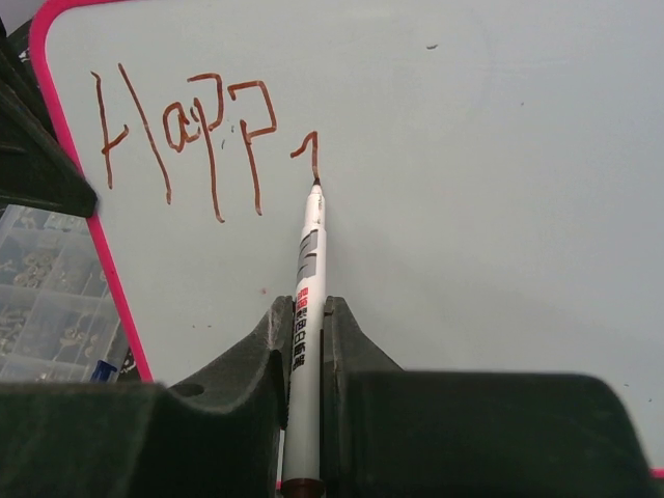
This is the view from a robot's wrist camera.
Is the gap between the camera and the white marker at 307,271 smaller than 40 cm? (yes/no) Yes.
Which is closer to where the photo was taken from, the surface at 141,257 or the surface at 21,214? surface at 141,257
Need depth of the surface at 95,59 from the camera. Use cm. 17.9
